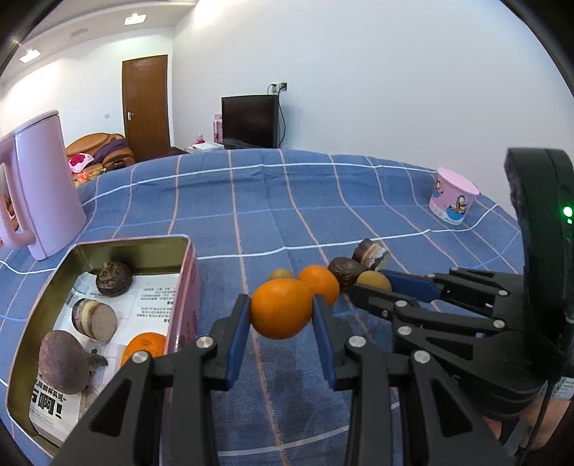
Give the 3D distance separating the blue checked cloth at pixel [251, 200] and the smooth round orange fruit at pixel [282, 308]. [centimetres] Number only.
24.0

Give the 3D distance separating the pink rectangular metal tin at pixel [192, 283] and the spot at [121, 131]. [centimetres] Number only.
421.0

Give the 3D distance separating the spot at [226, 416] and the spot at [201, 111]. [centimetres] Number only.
311.2

